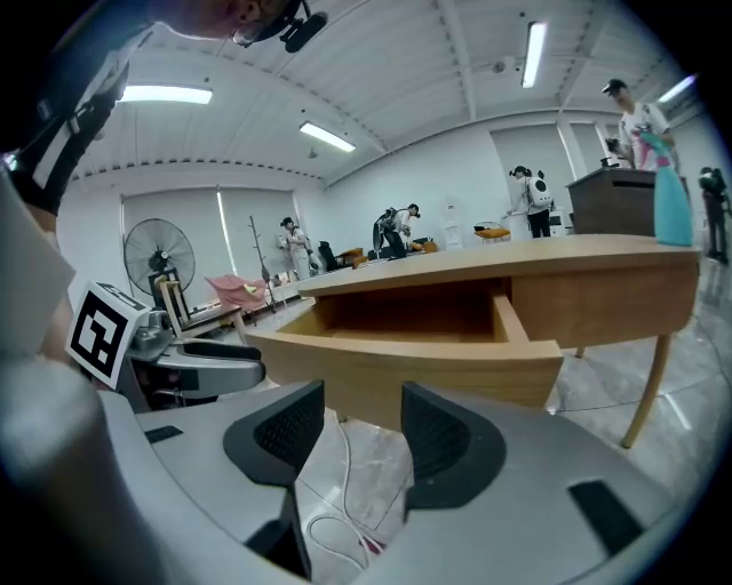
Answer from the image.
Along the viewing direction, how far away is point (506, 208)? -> 233 cm or so.
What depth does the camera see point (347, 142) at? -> Roughly 222 cm from the viewpoint.
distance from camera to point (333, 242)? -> I'd estimate 425 cm.
